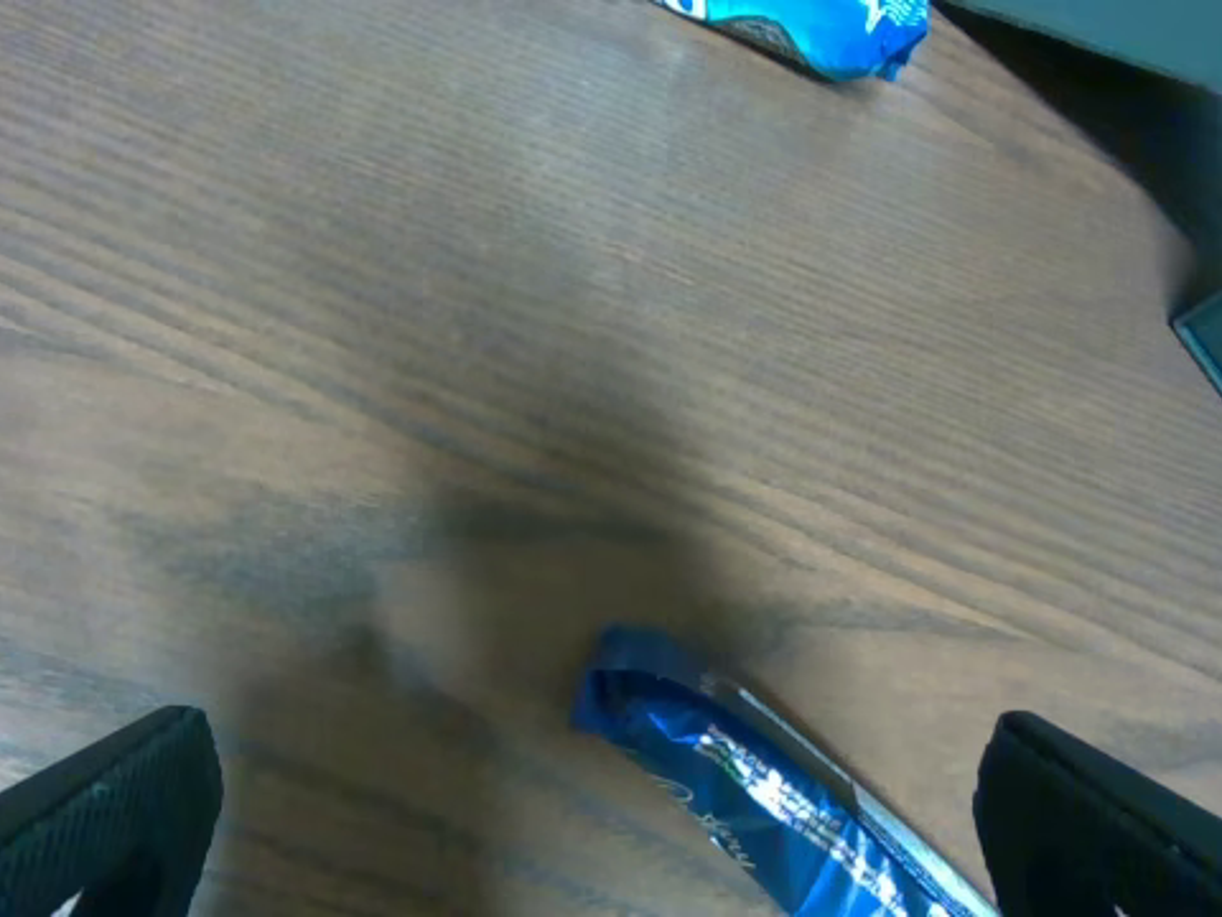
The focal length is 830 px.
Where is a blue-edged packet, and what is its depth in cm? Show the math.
Pixel: (798, 824)
Edge pixels: (729, 854), (818, 753)
Apparent size = √((818 - 729)² + (854 - 753)²) = 135 px
Physical size ≈ 3.1 cm
Distance from the camera = focal length · physical size / apparent size = 830 · 3.1 / 135 = 19.1 cm
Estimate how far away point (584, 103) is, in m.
0.263
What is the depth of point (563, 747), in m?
0.191
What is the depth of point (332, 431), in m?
0.205
